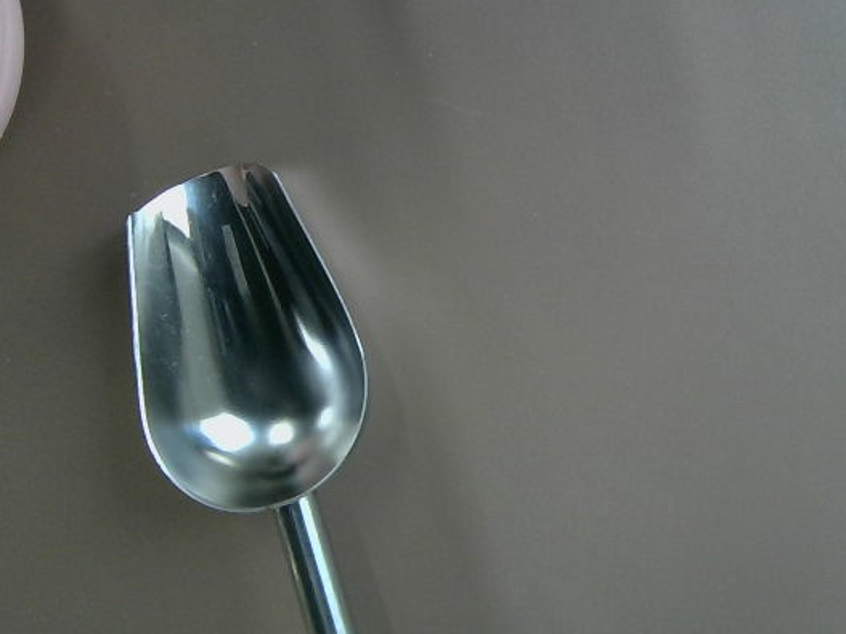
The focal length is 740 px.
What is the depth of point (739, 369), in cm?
35.4
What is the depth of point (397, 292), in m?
0.354
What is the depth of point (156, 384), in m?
0.325
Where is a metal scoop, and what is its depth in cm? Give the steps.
Location: (251, 345)
Endpoints: (138, 410), (367, 394)
Size in the image = √((367 − 138)² + (410 − 394)²) = 230 px
True size ≈ 10.1 cm
Depth = focal length × true size / size in the image = 740 × 10.1 / 230 = 32.5 cm
